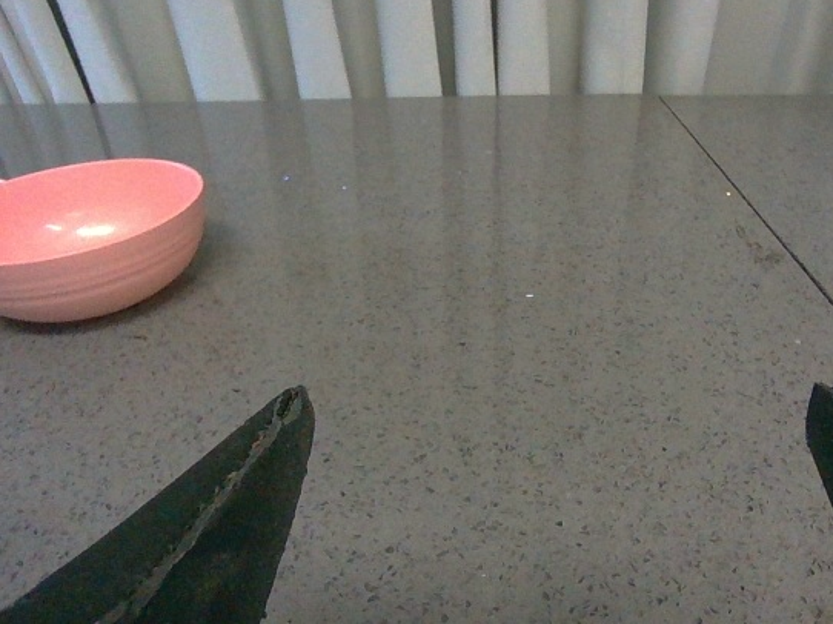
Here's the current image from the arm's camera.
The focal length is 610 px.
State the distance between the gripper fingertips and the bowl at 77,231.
Roughly 38.6 cm

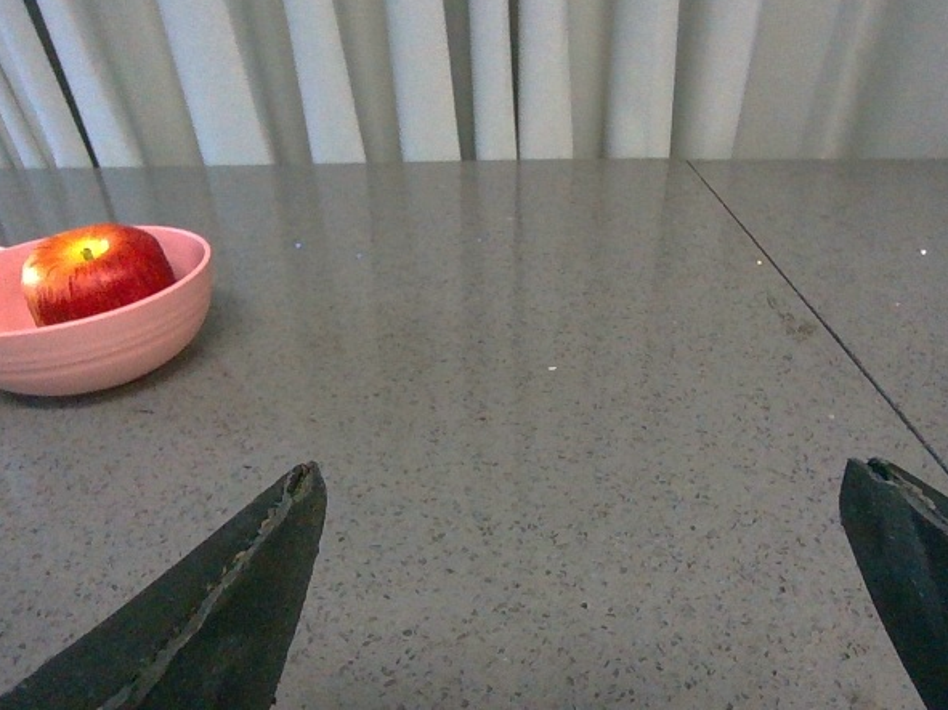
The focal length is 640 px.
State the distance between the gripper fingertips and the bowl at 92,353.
Roughly 26.8 cm

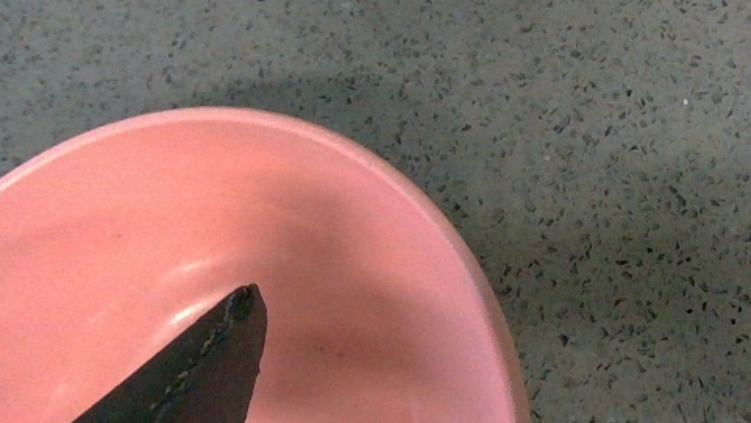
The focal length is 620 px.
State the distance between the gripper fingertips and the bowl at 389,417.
Roughly 6.8 cm

